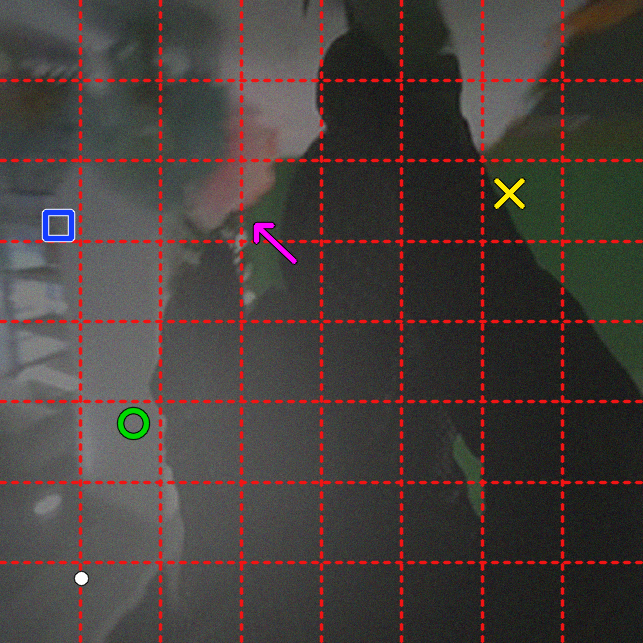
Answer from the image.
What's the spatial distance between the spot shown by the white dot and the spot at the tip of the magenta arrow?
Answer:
2.71 m
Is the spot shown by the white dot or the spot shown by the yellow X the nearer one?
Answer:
the spot shown by the yellow X
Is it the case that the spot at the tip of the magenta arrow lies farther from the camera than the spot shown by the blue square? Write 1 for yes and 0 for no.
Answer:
0
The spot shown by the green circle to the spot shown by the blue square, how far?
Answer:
1.23 m
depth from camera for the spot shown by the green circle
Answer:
2.97 m
